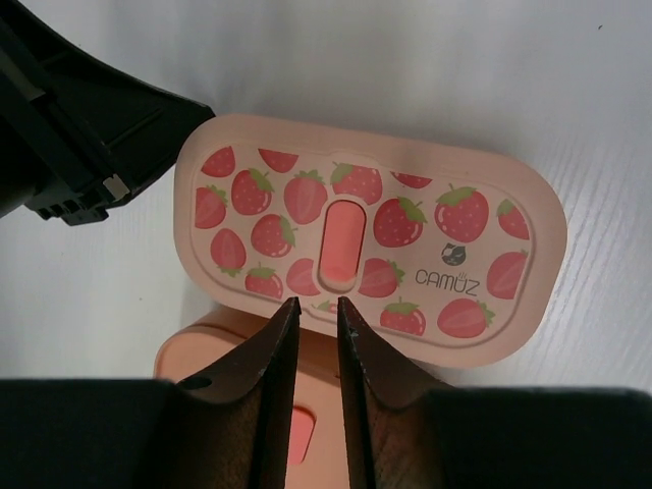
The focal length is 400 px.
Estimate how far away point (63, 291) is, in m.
0.33
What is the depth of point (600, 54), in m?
0.18
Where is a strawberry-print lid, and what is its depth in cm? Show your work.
Position in the image: (460, 252)
Edges: (175, 203), (556, 276)
Size in pixels = sqrt((556 - 175)**2 + (276 - 203)**2) = 388 px
Actual size ~ 18.6 cm
Depth = focal length * actual size / size in pixels = 400 * 18.6 / 388 = 19.2 cm
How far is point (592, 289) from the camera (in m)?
0.21
